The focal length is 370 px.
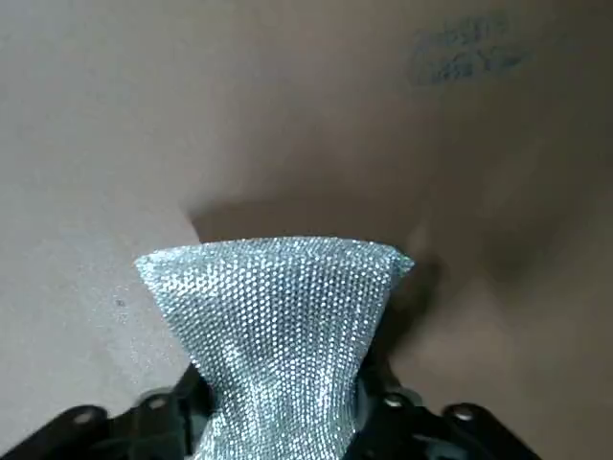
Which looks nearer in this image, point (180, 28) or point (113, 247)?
point (180, 28)

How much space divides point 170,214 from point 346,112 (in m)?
0.074

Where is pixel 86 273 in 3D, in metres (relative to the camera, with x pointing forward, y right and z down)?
(0.147, -0.088, 0.017)

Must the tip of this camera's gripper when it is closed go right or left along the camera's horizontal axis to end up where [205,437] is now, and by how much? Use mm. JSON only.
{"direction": "left", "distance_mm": 28}

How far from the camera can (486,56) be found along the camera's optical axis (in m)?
0.119

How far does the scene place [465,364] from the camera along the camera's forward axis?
0.152 metres

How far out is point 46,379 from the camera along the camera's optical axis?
0.533 feet

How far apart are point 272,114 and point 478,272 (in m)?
0.096

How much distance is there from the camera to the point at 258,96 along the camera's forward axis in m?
0.125

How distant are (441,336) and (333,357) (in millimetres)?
52

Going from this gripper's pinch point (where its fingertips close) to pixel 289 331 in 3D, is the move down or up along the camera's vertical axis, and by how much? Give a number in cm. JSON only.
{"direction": "up", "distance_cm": 2.3}

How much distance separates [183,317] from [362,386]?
62 millimetres

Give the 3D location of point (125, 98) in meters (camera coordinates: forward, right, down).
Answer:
(0.127, -0.063, -0.046)

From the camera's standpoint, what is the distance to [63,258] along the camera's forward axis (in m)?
0.145

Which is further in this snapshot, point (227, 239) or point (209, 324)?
point (227, 239)

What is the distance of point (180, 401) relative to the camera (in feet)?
0.363

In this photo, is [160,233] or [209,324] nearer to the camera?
[209,324]

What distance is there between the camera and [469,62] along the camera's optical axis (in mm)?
120

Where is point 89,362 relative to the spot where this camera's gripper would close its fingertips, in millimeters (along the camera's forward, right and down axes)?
(3, -86, 2)

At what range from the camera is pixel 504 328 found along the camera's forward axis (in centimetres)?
14.6

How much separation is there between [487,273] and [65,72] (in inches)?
6.58

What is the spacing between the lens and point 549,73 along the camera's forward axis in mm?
120

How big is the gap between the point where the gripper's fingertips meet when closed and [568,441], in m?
0.128

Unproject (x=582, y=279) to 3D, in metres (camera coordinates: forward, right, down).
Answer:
(0.139, 0.104, 0.018)

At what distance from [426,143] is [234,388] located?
10.6 cm
